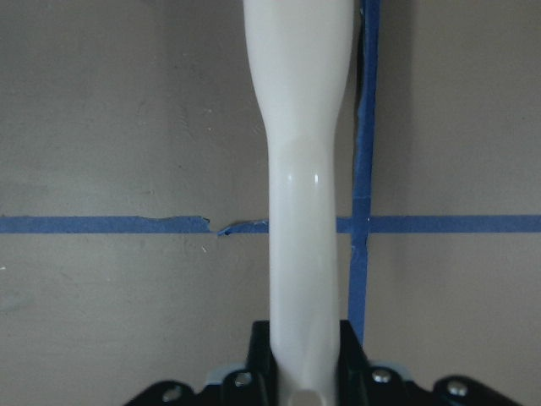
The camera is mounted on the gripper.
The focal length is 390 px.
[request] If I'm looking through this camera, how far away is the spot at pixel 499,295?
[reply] 8.7 inches
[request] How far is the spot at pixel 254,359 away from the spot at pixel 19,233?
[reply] 6.8 inches
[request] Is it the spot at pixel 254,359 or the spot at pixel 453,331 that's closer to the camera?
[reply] the spot at pixel 254,359
